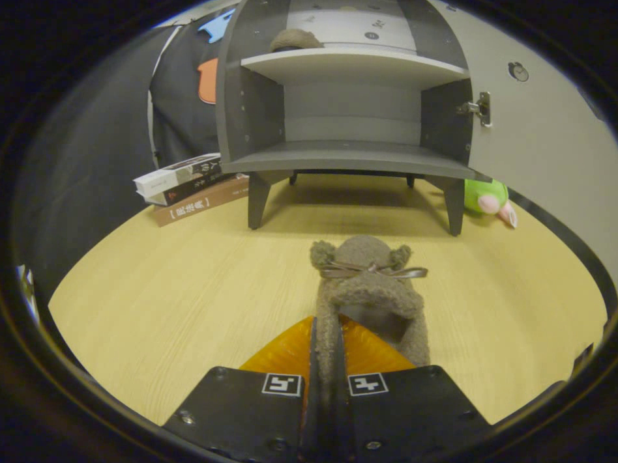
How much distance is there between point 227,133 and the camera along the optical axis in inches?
9.64

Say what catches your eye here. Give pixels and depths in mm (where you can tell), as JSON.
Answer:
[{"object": "green plush toy", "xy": [486, 198], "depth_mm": 298}, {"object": "fuzzy brown slipper", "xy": [366, 291]}, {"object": "wooden table", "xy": [173, 291], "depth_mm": 216}, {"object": "grey shoe cabinet", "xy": [350, 109], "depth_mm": 416}]

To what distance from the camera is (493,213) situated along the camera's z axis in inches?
11.72

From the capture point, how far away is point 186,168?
384 mm

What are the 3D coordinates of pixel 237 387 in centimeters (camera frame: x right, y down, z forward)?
(-2.9, 6.6, 5.6)

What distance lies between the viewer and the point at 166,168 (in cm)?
42.8

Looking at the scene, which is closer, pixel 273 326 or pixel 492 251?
pixel 273 326

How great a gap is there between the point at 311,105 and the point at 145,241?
0.498 meters

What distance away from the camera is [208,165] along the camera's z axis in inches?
16.94

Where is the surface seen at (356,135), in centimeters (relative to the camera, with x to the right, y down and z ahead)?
(10.7, -26.3, 45.0)

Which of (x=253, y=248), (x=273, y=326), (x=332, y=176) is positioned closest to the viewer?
(x=273, y=326)

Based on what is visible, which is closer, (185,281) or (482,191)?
(185,281)

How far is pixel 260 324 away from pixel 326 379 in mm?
114

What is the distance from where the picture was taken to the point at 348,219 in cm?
35.2

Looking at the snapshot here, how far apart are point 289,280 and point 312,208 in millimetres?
209

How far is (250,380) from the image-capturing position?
0.199ft

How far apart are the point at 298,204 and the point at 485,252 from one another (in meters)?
0.351

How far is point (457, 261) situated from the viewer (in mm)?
231
